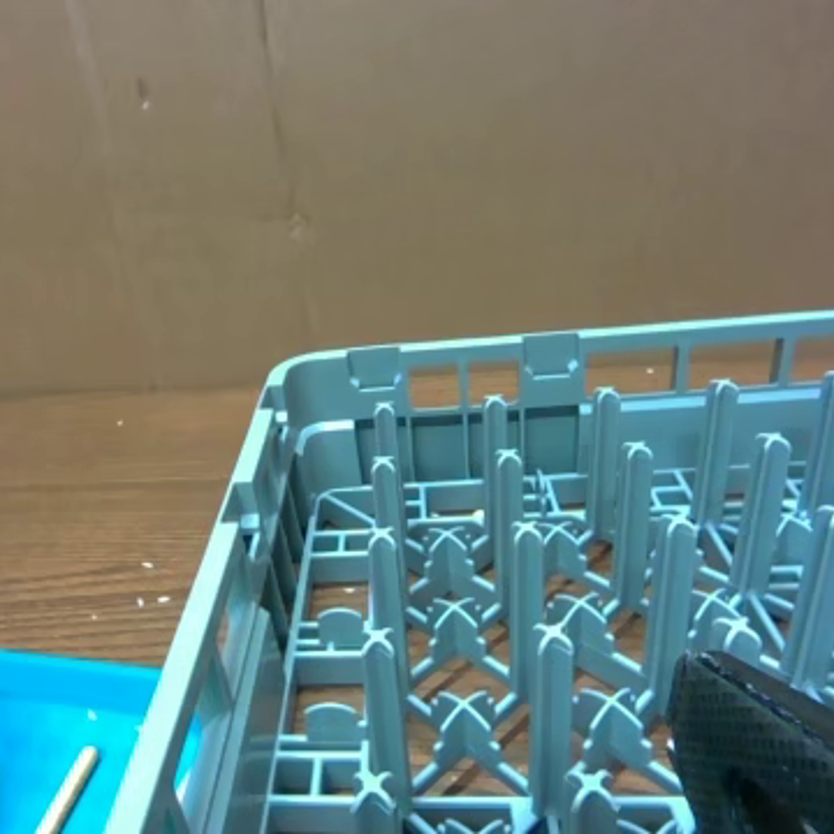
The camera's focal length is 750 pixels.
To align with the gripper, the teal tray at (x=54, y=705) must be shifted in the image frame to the right.
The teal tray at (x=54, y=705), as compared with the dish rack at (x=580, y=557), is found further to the left in the image.
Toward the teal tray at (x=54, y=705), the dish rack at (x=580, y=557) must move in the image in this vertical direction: down.
